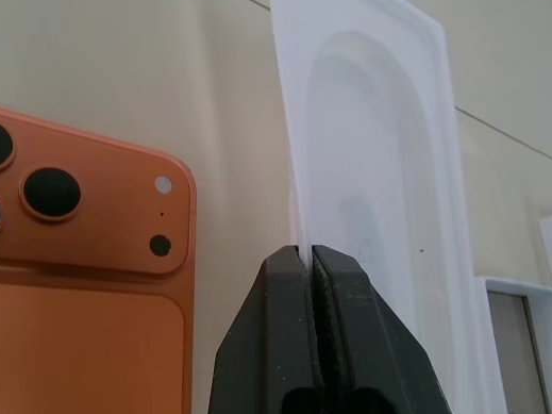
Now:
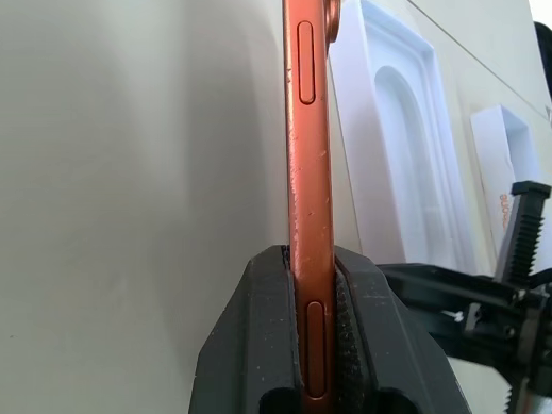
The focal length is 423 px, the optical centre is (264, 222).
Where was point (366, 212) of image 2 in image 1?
hidden
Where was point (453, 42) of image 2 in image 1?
[517, 143]
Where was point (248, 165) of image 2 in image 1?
hidden
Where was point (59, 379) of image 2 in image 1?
out of view
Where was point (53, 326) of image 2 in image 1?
out of view
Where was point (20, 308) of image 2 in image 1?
out of view
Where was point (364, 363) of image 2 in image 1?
on the gripper
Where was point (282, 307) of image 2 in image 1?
on the gripper
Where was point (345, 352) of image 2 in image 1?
on the gripper
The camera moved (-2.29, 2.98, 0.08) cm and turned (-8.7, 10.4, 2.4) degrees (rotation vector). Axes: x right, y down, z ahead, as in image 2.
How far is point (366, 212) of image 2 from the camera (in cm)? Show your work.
In image 1: hidden, so can't triangulate
Depth ≈ 20.4 cm
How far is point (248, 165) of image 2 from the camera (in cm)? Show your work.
In image 1: hidden, so can't triangulate
Depth ≈ 15.4 cm
